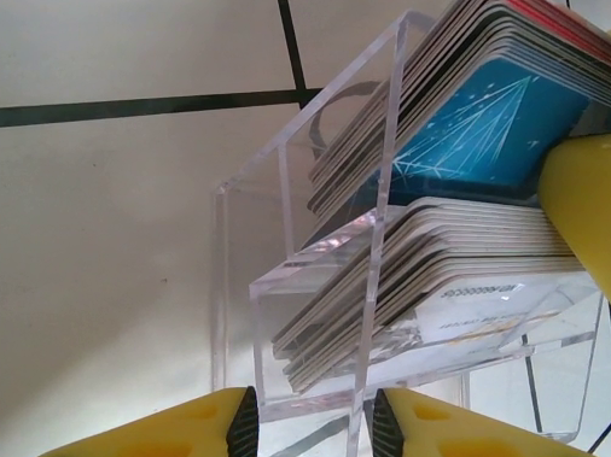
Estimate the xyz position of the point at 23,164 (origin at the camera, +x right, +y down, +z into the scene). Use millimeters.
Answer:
(-59, -13, 100)

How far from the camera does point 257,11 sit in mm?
137

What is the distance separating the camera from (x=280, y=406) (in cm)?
13.0

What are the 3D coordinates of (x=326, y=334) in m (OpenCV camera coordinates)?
(0.004, 0.022, 0.099)

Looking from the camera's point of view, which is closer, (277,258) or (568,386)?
(277,258)

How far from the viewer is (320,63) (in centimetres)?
15.1

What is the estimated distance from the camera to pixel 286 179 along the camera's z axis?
0.460 ft

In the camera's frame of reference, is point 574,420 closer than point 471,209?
No

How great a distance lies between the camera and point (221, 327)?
0.413 ft

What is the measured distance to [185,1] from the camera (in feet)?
0.407

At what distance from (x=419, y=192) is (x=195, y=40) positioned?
2.93 inches

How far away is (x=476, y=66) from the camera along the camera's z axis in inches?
2.91

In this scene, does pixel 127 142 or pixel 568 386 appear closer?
pixel 127 142

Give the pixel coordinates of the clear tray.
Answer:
(286, 185)

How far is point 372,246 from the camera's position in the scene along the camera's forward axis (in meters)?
0.088

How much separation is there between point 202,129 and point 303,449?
3.76 inches

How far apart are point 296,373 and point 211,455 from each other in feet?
0.145

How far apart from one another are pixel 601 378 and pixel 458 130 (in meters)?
0.254
